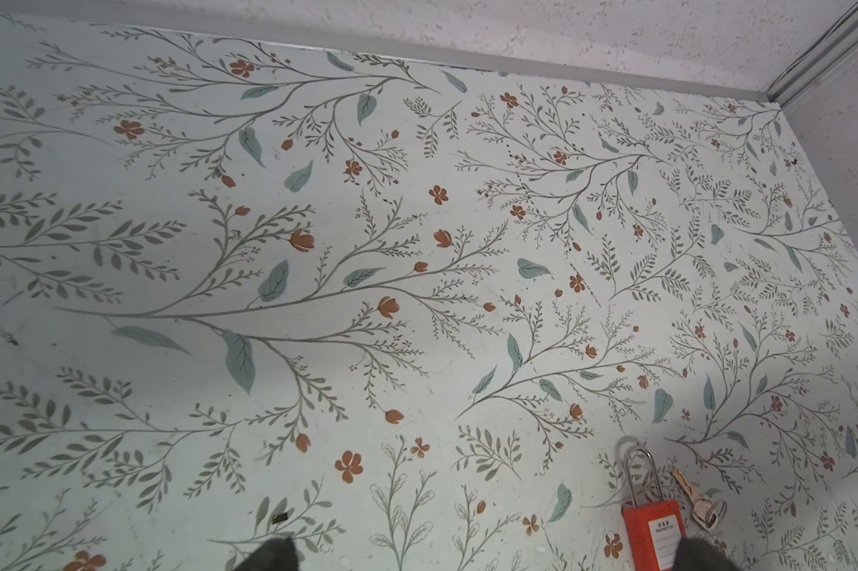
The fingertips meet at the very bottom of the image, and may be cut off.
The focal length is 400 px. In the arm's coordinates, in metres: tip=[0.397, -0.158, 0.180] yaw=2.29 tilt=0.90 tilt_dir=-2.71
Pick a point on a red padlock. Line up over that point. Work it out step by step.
Red padlock: pixel (654, 522)
Going straight down, the gripper lands at: (382, 527)
Gap right in the picture ~ 0.191 m
Gap up in the picture ~ 0.000 m
Picture right, in the arm's axes = (cos(yaw), sin(yaw)) = (cos(2.29), sin(2.29)) = (-0.659, 0.752)
Picture up, in the arm's axes = (-sin(yaw), cos(yaw)) = (-0.752, -0.659)
Move = gap right * picture right + gap up * picture up = 0.191 * (-0.659, 0.752) + 0.000 * (-0.752, -0.659) = (-0.126, 0.144) m
Target = tip + move = (0.397, -0.158) + (-0.126, 0.144) = (0.271, -0.014) m
Distance to move = sqrt((-0.126)**2 + 0.144**2) = 0.191 m
Lined up before moving (within 0.02 m)? 0.191 >= 0.02, so no
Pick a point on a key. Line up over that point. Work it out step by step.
Key: pixel (706, 509)
Going straight down, the gripper lands at: (382, 527)
Gap right in the picture ~ 0.265 m
Gap up in the picture ~ 0.007 m
Picture right, in the arm's axes = (cos(yaw), sin(yaw)) = (cos(2.29), sin(2.29)) = (-0.659, 0.752)
Picture up, in the arm's axes = (-sin(yaw), cos(yaw)) = (-0.752, -0.659)
Move = gap right * picture right + gap up * picture up = 0.265 * (-0.659, 0.752) + 0.007 * (-0.752, -0.659) = (-0.180, 0.195) m
Target = tip + move = (0.397, -0.158) + (-0.180, 0.195) = (0.217, 0.037) m
Distance to move = sqrt((-0.180)**2 + 0.195**2) = 0.265 m
Lined up before moving (within 0.02 m)? 0.265 >= 0.02, so no
